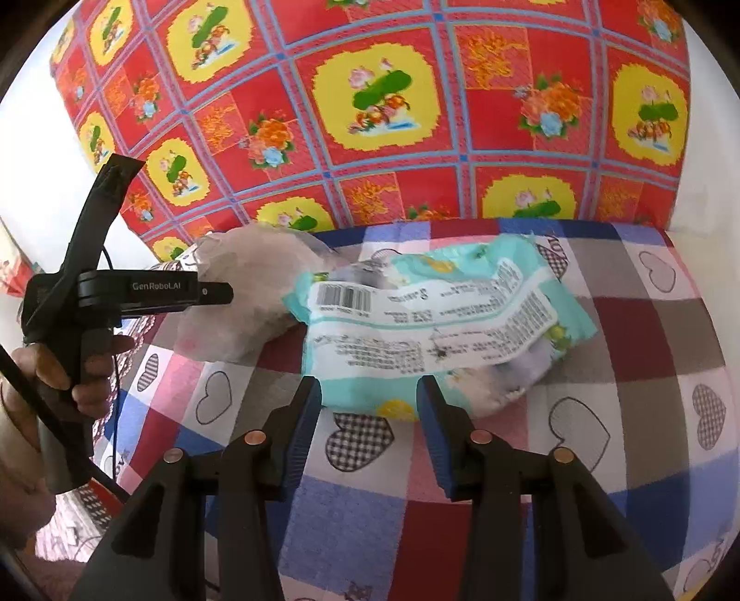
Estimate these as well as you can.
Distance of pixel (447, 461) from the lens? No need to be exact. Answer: 7 cm
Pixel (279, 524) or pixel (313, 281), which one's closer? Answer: pixel (279, 524)
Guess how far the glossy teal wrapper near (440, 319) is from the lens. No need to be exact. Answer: 19 cm
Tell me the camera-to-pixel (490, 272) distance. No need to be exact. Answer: 21 cm
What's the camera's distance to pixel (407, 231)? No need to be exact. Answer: 30 cm
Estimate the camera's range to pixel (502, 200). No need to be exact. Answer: 27 cm
